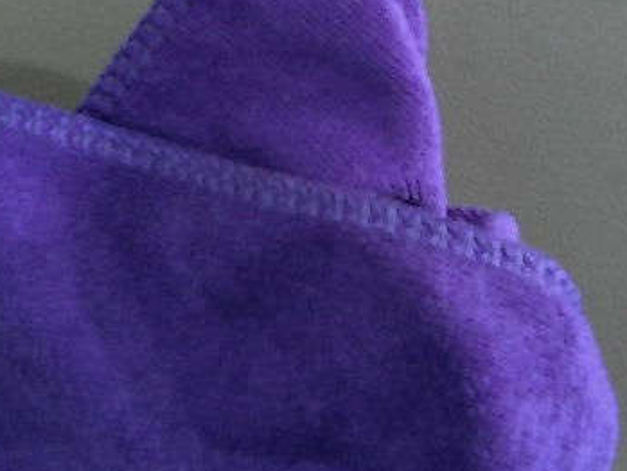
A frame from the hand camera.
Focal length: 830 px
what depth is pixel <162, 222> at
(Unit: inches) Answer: About 6.0 in.
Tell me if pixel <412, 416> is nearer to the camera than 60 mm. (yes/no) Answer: No.
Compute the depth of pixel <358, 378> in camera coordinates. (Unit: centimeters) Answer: About 14.7 cm.
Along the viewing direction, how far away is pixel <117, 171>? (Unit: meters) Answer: About 0.153 m.
